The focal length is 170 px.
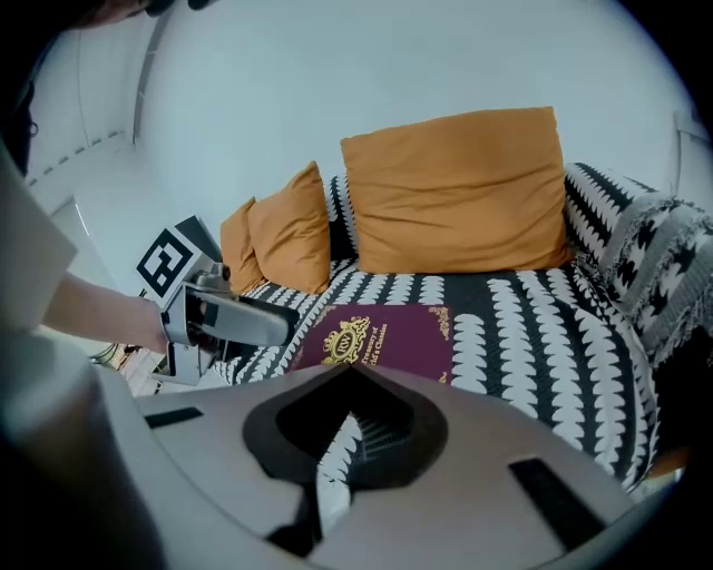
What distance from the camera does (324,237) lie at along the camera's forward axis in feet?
1.50

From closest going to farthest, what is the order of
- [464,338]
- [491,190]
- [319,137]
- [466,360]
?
[466,360]
[464,338]
[491,190]
[319,137]

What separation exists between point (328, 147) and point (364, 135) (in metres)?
0.24

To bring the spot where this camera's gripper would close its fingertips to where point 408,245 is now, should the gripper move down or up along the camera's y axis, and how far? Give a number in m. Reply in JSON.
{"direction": "up", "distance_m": 0.131}

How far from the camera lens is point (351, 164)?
0.36 metres

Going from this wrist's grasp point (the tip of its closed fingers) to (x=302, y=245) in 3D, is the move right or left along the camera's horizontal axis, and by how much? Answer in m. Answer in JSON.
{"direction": "left", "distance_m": 0.132}

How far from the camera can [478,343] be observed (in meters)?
0.19

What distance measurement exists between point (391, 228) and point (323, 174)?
417mm

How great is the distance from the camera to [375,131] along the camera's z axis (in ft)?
1.04

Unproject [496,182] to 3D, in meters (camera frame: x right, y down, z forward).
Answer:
(0.260, -0.183, 0.223)

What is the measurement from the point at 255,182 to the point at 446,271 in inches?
36.11

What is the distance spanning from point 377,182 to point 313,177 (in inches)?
6.82

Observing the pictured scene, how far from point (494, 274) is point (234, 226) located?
1.04 meters

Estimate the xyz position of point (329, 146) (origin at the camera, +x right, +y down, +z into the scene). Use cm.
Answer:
(-8.5, -48.2, 49.7)

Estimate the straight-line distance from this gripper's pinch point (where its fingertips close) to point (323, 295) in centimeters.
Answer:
33.4

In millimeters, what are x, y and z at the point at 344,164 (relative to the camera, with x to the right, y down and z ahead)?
(-22, -301, 376)

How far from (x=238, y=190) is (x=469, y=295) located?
3.725 ft

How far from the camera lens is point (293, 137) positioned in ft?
1.67

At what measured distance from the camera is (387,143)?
29.7cm

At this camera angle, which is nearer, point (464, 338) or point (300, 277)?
point (464, 338)

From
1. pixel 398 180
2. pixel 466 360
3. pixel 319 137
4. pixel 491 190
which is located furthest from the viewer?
pixel 319 137

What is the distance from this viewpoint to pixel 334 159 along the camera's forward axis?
1.711ft

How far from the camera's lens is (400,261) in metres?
0.36

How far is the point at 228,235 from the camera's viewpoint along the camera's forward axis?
76.8 cm

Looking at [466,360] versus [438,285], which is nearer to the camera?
[466,360]

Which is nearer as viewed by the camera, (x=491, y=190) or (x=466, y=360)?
(x=466, y=360)

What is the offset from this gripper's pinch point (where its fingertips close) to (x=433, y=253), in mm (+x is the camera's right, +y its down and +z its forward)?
(169, -111, 209)
